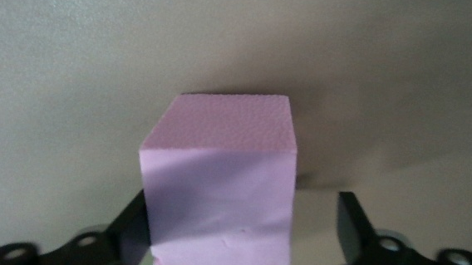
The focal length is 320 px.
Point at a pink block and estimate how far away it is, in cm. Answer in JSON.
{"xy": [218, 154], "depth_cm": 12.0}
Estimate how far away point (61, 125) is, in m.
0.181
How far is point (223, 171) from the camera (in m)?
0.122
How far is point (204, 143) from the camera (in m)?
0.123
